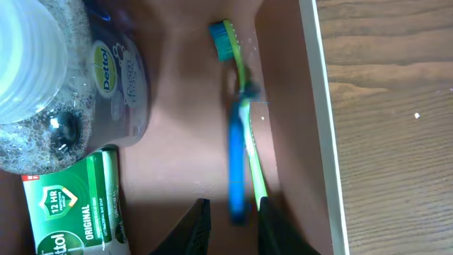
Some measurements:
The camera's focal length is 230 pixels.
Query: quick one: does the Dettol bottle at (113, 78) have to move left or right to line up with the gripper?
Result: right
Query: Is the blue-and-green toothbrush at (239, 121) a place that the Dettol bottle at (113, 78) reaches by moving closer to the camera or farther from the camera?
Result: farther
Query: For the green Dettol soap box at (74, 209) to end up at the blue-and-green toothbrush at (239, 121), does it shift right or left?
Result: right
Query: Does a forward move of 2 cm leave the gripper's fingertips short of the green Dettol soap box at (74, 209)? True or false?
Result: true
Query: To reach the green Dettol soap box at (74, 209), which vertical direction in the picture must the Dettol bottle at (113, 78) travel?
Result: down
